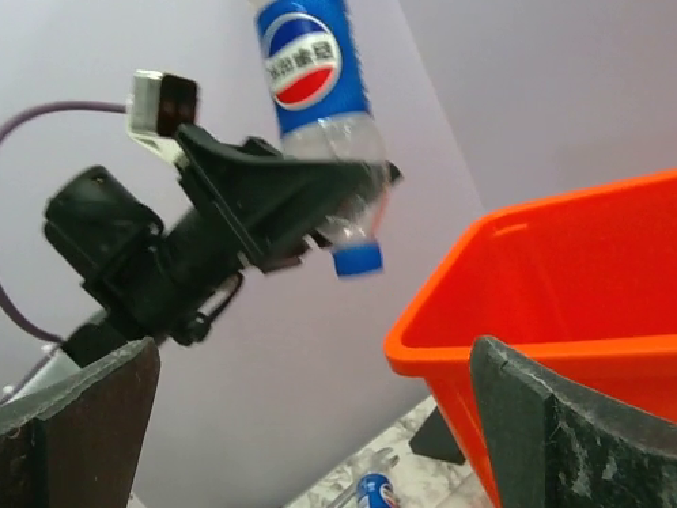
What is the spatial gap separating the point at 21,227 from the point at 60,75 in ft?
0.731

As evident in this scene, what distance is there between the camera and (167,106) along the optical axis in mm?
358

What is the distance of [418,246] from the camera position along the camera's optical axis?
104.5 cm

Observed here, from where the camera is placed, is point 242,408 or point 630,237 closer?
point 630,237

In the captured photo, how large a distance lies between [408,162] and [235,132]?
1.102 ft

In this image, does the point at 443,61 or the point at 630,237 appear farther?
the point at 443,61

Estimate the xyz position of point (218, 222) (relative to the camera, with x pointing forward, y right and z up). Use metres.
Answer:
(0.339, -0.076, 0.020)

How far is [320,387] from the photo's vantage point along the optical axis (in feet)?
3.193

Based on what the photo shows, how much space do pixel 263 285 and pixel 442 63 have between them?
526 mm

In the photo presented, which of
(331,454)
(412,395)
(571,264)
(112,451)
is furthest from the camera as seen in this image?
(412,395)

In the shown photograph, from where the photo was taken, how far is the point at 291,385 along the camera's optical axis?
0.948 m

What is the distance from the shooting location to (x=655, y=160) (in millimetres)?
748

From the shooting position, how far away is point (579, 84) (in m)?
0.792

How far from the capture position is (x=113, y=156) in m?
0.791

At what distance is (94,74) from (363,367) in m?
0.668

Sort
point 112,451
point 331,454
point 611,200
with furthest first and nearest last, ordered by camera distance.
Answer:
1. point 331,454
2. point 611,200
3. point 112,451

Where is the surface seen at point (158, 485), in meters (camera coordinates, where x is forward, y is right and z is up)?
(0.858, -0.299, -0.384)

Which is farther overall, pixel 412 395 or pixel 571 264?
pixel 412 395

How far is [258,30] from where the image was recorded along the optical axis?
1.067 ft

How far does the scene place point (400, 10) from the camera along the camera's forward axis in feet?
3.257

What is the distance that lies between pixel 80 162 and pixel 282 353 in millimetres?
445

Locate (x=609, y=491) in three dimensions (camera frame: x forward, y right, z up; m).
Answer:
(0.073, 0.038, -0.033)

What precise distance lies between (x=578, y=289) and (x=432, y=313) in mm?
200
